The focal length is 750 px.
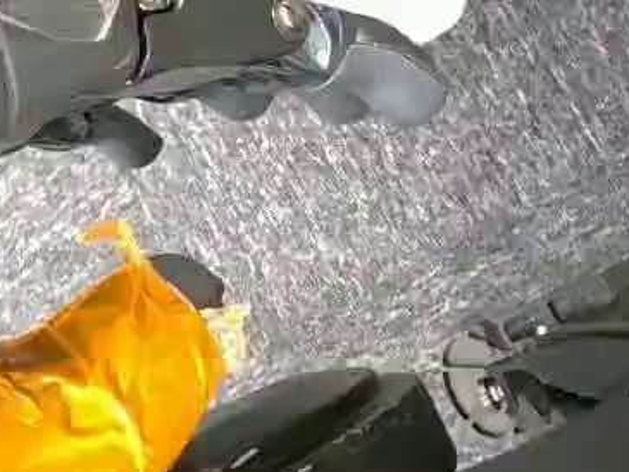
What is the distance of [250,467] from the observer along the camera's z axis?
0.248 ft

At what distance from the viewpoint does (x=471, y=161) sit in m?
0.307

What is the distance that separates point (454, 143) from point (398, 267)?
5.6 centimetres

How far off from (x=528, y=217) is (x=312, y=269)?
96mm

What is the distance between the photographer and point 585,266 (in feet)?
0.959

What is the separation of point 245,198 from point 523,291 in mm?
132

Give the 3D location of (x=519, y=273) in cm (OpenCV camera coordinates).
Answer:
(8.1, 1.5, 30.2)

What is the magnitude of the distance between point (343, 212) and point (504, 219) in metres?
0.069

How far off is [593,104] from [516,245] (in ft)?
0.193

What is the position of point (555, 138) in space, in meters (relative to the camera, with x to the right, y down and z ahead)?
(0.091, -0.036, 0.293)

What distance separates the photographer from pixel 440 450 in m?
0.089

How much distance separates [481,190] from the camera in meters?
0.306

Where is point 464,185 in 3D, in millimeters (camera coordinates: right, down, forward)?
(60, -20, 309)

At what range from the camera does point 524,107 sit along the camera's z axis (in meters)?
0.297

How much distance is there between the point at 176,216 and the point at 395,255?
0.115 meters

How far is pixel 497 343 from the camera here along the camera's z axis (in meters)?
0.298

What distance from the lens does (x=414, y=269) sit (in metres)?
0.320

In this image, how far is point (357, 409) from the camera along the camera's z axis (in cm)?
8.7
